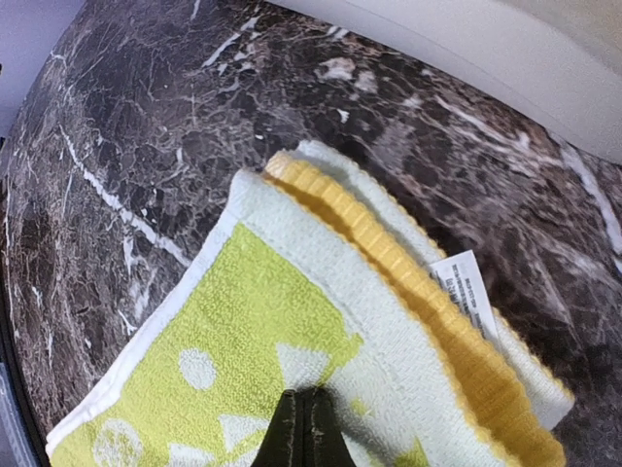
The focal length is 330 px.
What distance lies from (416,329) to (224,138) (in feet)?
0.357

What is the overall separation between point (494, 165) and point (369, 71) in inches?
2.26

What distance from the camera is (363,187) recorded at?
94 mm

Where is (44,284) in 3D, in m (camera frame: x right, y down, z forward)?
(-0.198, 0.039, 0.201)

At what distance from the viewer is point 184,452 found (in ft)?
0.332

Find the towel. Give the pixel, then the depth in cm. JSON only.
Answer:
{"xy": [244, 351], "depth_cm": 9.6}

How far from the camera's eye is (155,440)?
10.7 centimetres

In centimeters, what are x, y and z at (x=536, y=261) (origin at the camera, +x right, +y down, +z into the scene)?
(6.7, 0.8, 7.9)

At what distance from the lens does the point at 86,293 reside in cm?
16.8

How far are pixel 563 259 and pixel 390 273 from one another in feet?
0.174

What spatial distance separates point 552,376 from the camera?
6.5 centimetres

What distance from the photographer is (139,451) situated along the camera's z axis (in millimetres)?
110

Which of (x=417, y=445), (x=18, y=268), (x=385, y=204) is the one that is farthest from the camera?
(x=18, y=268)

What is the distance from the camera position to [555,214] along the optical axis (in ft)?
0.256

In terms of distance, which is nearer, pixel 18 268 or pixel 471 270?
pixel 471 270

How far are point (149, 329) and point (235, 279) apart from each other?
0.046 meters

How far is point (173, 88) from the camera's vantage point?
0.164 metres

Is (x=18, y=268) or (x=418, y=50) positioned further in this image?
(x=18, y=268)
